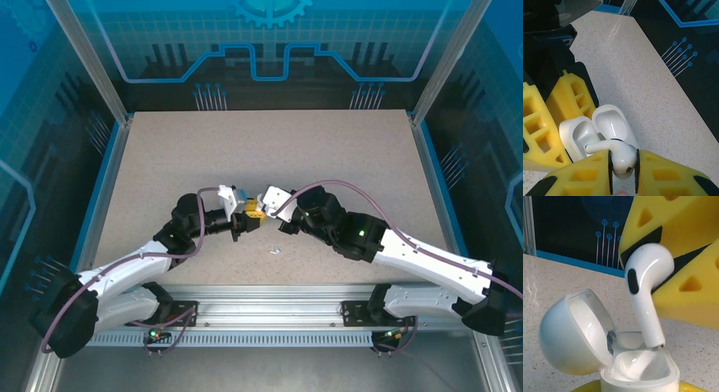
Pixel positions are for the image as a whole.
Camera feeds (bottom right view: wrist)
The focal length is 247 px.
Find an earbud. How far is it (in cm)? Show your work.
Position in the image: (645, 291)
Endpoints: (641, 333), (652, 243)
Apparent size = √((652 - 641)² + (333 - 243)²) = 91 px
Physical size ≈ 2.7 cm
Distance from the camera = focal length · physical size / apparent size = 247 · 2.7 / 91 = 7.3 cm
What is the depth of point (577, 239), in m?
0.785
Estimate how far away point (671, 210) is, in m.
0.075
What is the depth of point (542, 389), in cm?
36.0
